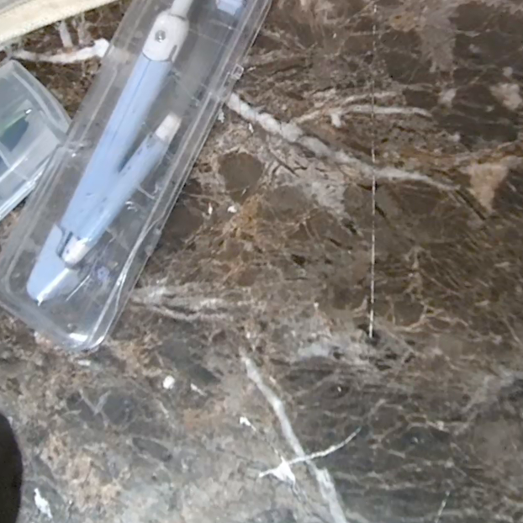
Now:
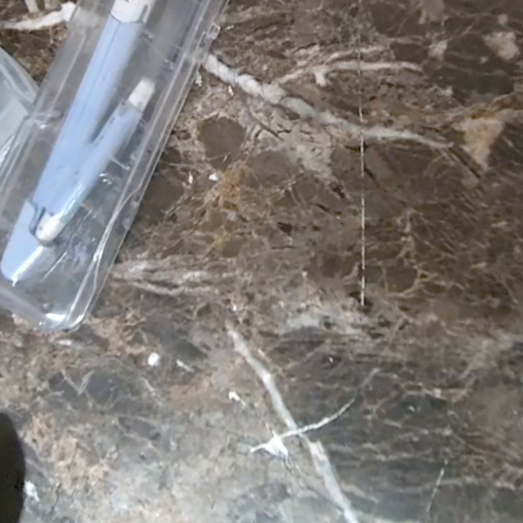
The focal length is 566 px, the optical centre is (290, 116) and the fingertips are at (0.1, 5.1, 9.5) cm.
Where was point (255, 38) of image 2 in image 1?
[275, 79]
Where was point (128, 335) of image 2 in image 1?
[145, 357]
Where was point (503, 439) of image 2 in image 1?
[502, 473]
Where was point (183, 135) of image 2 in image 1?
[204, 168]
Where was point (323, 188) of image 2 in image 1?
[336, 224]
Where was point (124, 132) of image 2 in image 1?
[150, 163]
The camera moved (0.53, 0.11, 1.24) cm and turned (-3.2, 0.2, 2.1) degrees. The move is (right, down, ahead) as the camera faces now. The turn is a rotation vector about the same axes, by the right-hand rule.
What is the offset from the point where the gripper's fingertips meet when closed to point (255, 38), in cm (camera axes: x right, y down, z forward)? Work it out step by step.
Match in image 1: (275, 79)
Lens distortion: small
With the camera's turn undone = (275, 79) rotated by (3.2, -0.2, -2.1) degrees = (271, 48)
Disparity in x = 271 - 255 = 16 px
Pixels from centre = 271 - 290 = -19 px
Depth = (focal length * move right - pixels from centre * move ahead) / disparity = (566 * 0.53 - (-19) * 1.24) / 16 = (299.98 - (-23.56)) / 16 = 323.54 / 16 = 20.2 cm
Right of the camera ~ -1.2 cm
Down from the camera ~ -2.6 cm
Offset = (right, down, depth) - fingertips = (-1.2, -2.6, 20.2) - (0.1, 5.1, 9.5) = (-1.3, -7.7, 10.7) cm
Between the fingers? no
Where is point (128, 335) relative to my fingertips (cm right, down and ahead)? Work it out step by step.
Match in image 1: (145, 357)
Lens distortion: small
With the camera's turn undone = (145, 357) rotated by (3.2, -0.2, -2.1) degrees = (154, 326)
Disparity in x = 154 - 128 = 26 px
Pixels from centre = 154 - 290 = -136 px
Depth = (focal length * move right - pixels from centre * move ahead) / disparity = (566 * 0.53 - (-136) * 1.24) / 26 = (299.98 - (-168.64)) / 26 = 468.62 / 26 = 18.0 cm
Right of the camera ~ -5.2 cm
Down from the camera ~ 6.5 cm
Offset = (right, down, depth) - fingertips = (-5.2, 6.5, 18.0) - (0.1, 5.1, 9.5) = (-5.3, 1.4, 8.5) cm
Between the fingers? no
